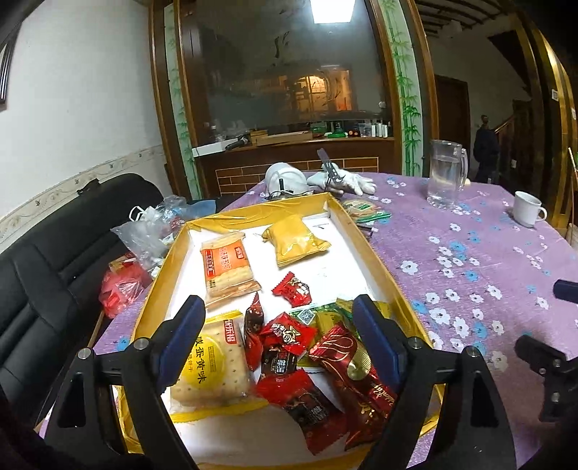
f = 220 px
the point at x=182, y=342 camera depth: 79 mm
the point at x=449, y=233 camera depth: 310 mm
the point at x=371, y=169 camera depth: 1122 mm
